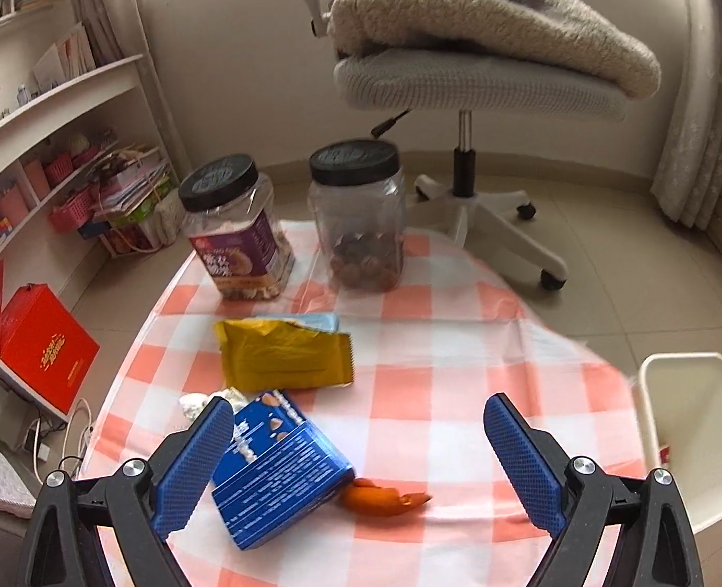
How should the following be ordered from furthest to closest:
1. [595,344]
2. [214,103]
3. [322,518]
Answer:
[214,103] → [595,344] → [322,518]

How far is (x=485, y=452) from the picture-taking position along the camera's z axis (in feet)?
0.780

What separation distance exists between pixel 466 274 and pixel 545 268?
0.393 meters

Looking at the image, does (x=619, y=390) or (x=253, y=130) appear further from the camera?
(x=253, y=130)

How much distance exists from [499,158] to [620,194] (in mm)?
582

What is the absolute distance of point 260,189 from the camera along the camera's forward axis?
0.333 m

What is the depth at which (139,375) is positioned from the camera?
1.110 feet

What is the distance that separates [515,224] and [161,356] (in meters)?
0.942

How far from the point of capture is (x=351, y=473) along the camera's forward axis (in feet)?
0.720

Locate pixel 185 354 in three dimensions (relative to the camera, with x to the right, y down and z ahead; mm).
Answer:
(-219, 73, 354)

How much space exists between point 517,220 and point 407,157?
481 millimetres

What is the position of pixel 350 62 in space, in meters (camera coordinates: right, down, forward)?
(-0.013, -0.310, 0.350)

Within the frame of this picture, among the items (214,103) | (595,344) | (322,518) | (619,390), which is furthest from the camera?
(214,103)

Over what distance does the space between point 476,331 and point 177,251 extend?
1.080 metres

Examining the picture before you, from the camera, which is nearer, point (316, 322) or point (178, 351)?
point (316, 322)

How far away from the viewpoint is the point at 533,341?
0.975 ft

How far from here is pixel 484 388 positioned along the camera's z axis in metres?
0.281

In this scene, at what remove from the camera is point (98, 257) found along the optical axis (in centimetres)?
107.9

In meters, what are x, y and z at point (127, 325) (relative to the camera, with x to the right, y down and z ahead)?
(-0.725, 0.088, 0.803)

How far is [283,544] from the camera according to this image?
200mm

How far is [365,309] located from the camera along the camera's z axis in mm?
365

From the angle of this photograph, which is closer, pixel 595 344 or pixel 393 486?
pixel 393 486

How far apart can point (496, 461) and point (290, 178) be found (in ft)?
4.069
